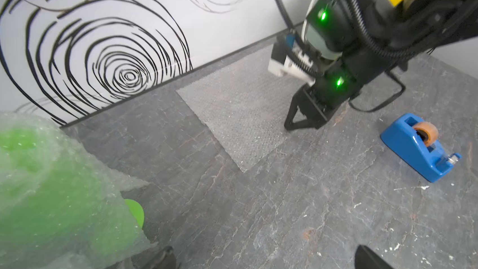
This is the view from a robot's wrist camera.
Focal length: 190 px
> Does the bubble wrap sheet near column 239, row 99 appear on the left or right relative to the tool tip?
It's left for the bubble wrap sheet near column 239, row 99.
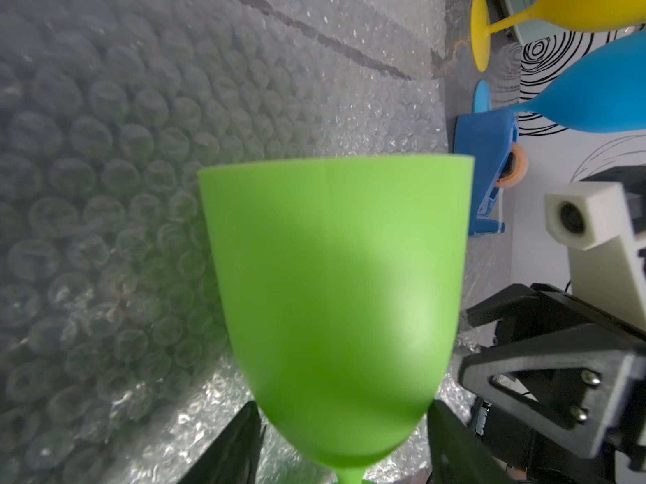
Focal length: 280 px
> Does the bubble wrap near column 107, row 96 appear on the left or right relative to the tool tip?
It's left for the bubble wrap near column 107, row 96.
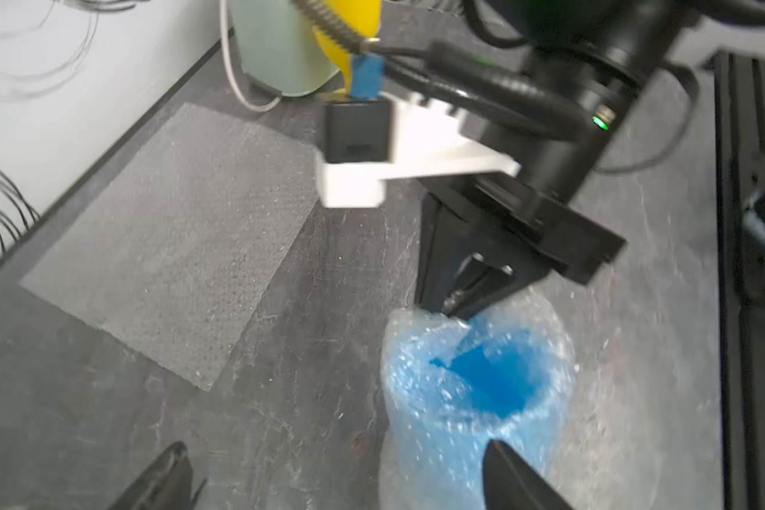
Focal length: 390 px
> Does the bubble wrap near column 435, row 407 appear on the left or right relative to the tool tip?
It's right for the bubble wrap near column 435, row 407.
